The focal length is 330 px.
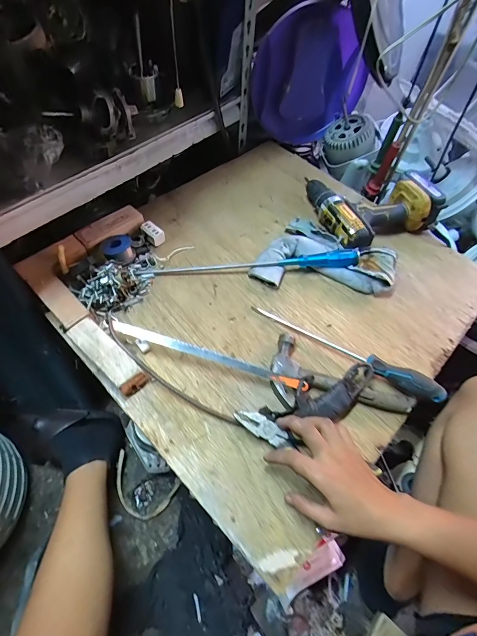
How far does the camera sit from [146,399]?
460 mm

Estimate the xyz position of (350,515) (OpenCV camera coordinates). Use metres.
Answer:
(0.119, 0.210, 0.347)

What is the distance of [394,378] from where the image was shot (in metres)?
0.47

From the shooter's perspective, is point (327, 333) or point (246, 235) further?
point (246, 235)

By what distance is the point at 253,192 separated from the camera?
2.341 feet

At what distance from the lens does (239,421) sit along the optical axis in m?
0.43

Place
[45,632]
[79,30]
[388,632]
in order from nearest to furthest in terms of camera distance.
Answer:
1. [45,632]
2. [388,632]
3. [79,30]

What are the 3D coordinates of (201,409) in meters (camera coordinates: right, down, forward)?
(-0.051, 0.127, 0.452)

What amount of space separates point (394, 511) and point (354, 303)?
0.33 metres

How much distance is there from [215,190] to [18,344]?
0.48 m

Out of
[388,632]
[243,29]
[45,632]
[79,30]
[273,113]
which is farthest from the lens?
[273,113]

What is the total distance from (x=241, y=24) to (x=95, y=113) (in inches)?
13.09

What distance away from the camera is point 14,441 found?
684 millimetres

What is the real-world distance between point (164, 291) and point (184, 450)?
261mm

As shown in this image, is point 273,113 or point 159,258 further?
point 273,113

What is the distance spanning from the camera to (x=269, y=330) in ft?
1.75

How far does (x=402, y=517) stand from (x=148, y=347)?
1.255 ft

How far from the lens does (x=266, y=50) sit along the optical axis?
657 mm

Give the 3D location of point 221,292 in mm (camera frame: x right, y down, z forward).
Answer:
(-30, -45, 565)

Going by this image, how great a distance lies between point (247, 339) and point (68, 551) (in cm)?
39.5

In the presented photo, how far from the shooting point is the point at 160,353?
49.8cm

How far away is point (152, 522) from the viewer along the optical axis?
2.167 feet

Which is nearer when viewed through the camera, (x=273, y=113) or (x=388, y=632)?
(x=388, y=632)
